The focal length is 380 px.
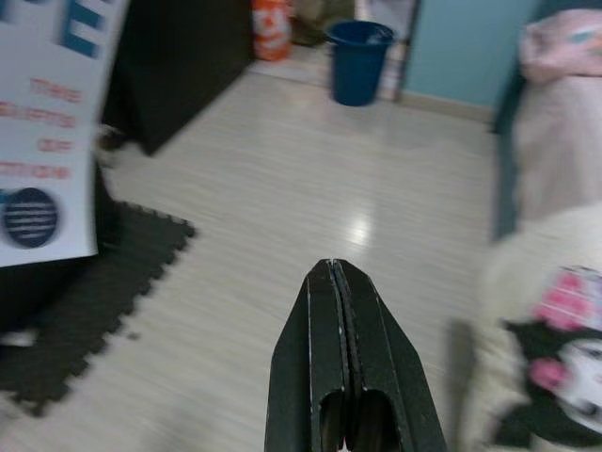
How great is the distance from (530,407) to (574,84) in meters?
0.781

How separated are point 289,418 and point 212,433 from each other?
79.8 cm

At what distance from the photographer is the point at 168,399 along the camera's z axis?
2.592 ft

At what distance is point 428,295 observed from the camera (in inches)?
37.61

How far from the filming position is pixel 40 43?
0.198m

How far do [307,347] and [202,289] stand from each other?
0.932 m

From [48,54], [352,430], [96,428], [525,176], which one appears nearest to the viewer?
[352,430]

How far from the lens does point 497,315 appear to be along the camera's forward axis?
22.08 inches

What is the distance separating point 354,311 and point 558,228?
1.917 ft

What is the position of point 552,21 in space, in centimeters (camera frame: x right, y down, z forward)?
(71.5, -56.9, 109.5)

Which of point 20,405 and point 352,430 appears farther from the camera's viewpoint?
point 20,405

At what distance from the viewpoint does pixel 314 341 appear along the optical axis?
0.074 metres

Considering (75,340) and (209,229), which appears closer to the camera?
(75,340)

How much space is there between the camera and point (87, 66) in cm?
21.9

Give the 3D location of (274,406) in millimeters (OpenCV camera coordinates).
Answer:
(-4, 32, 67)

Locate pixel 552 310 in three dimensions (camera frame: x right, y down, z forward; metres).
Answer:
(0.312, 0.108, 0.476)

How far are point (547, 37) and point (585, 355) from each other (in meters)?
0.991

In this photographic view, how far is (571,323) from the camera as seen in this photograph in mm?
446

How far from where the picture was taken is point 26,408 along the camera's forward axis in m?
0.783

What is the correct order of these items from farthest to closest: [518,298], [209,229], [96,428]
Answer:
[209,229], [96,428], [518,298]

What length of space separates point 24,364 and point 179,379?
13.07 inches

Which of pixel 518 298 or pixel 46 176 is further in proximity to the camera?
pixel 518 298

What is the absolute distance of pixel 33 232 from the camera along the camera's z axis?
226mm
